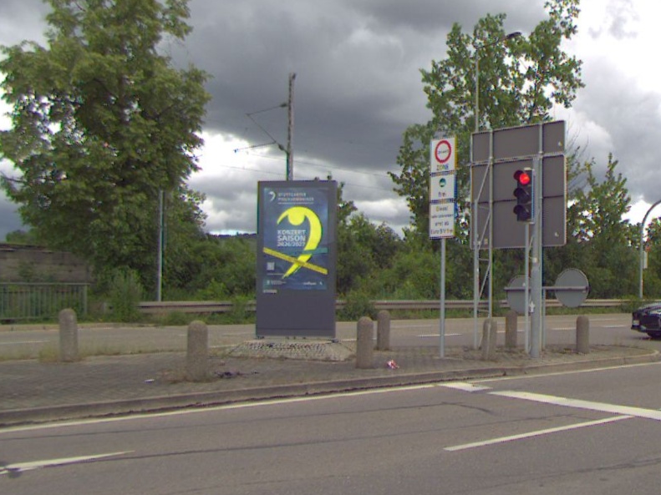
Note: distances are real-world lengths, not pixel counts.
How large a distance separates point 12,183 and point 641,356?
18.6 metres

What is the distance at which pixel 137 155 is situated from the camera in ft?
85.2

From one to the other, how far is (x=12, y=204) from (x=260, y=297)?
41.5 feet

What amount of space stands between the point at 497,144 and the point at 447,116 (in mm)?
20652

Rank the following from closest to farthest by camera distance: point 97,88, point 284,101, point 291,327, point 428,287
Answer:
point 291,327
point 97,88
point 428,287
point 284,101

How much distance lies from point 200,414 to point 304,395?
1.56 meters

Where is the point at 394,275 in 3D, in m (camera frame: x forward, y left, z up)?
(33.52, -2.62, -1.11)

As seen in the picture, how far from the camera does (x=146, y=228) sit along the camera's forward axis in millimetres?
25482

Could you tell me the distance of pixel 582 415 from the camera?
8.40 meters

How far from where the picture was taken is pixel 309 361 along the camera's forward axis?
12.1 meters

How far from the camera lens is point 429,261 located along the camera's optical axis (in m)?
33.3

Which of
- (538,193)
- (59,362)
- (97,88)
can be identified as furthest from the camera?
(97,88)

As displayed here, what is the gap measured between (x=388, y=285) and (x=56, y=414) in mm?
25913

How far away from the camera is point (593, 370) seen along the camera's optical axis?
12.5 m

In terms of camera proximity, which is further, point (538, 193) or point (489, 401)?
point (538, 193)

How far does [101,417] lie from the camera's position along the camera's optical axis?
334 inches

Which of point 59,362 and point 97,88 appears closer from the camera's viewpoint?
point 59,362

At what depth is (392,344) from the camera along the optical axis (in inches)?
611

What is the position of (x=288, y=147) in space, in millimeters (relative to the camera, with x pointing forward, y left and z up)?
(36060, 1667, 4114)

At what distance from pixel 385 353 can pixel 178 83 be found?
15.9m

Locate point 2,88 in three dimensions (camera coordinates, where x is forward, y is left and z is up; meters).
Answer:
(24.36, 8.86, 4.16)

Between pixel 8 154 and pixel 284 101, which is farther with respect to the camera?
pixel 284 101

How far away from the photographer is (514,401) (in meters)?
9.46
